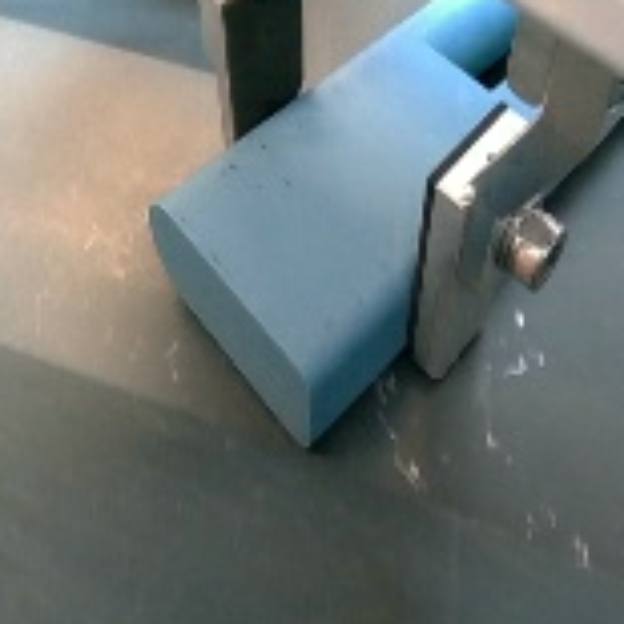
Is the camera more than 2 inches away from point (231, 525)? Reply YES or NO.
YES
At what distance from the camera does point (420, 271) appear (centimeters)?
about 12.4 centimeters
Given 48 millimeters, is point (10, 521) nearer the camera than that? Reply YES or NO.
NO
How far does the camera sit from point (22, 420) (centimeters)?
about 12.6 centimeters
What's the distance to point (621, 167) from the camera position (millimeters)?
about 172 millimeters
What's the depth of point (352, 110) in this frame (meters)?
about 0.154 meters
